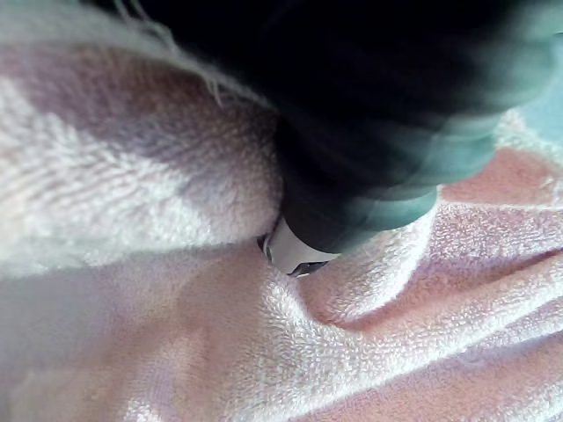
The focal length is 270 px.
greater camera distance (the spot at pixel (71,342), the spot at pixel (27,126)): spot at pixel (71,342)
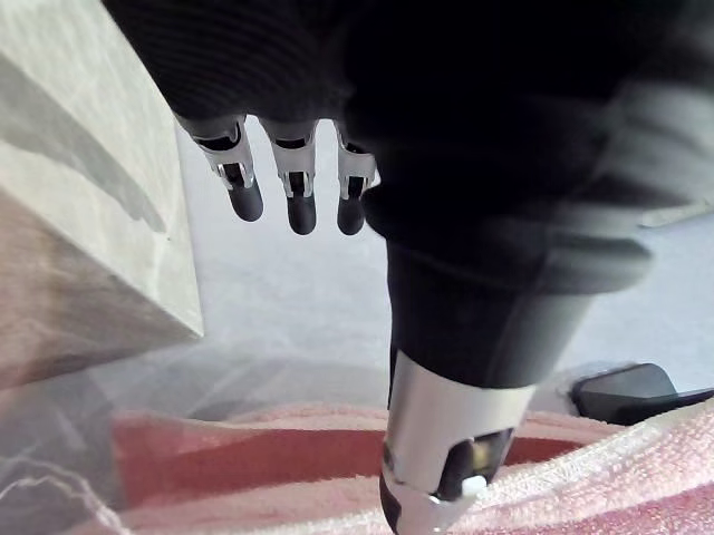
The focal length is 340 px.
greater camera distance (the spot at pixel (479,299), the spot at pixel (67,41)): spot at pixel (67,41)
